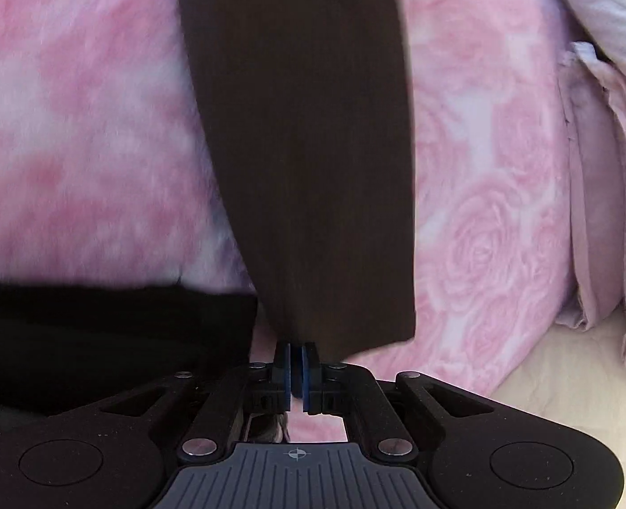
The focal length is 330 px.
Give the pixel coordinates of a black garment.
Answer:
[74,341]

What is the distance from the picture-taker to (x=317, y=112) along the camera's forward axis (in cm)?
14.2

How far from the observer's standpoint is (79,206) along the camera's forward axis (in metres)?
0.116

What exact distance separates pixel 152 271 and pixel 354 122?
0.117 metres

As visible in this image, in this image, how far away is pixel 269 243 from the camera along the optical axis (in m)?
0.139

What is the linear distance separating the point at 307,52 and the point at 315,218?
77 millimetres

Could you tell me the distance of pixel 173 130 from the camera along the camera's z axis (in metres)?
0.130

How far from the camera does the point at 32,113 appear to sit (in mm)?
92

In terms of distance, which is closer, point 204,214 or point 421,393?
point 421,393

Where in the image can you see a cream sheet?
(565, 390)

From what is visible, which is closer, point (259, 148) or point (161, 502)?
point (161, 502)

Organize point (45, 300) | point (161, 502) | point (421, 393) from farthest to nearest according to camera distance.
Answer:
point (45, 300), point (421, 393), point (161, 502)

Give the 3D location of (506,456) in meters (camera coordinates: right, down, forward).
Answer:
(0.037, 0.037, 0.046)

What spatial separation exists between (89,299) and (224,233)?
0.227ft

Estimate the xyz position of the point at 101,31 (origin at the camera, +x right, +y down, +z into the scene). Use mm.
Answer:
(-89, -99, 98)

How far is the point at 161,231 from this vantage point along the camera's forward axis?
13.6 centimetres

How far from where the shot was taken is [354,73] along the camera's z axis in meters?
0.147

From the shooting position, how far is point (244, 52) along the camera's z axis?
11.8 centimetres
